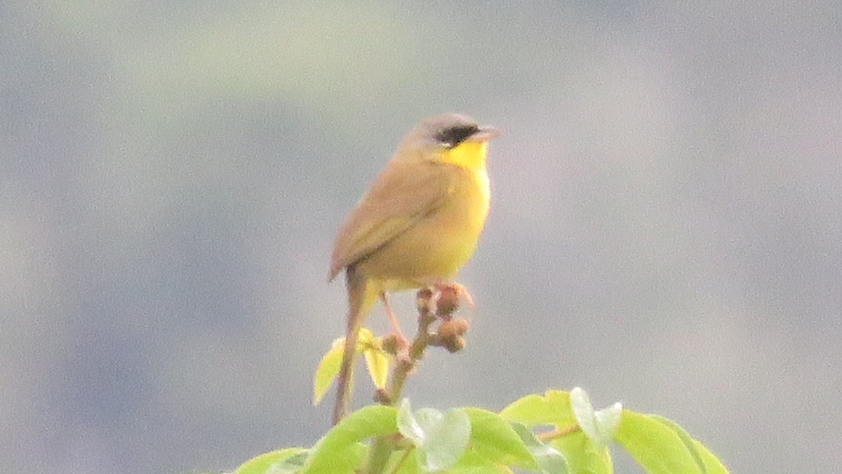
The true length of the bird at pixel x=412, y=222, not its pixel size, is fourteen centimetres.
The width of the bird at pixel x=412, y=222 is five centimetres.
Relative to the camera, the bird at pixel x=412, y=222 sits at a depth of sixty-nine centimetres.
